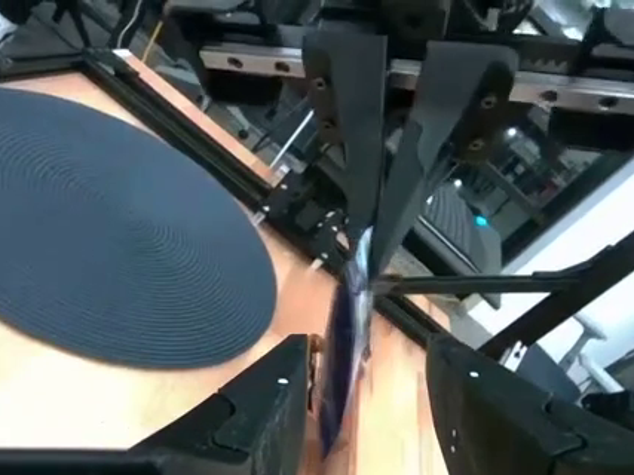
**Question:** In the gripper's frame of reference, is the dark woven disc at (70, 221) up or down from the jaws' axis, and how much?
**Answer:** down 5.0 cm

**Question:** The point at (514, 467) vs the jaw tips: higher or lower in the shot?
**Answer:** lower

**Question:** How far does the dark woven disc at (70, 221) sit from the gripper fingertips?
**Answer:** 41.2 cm

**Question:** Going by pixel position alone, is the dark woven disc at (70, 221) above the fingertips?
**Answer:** yes

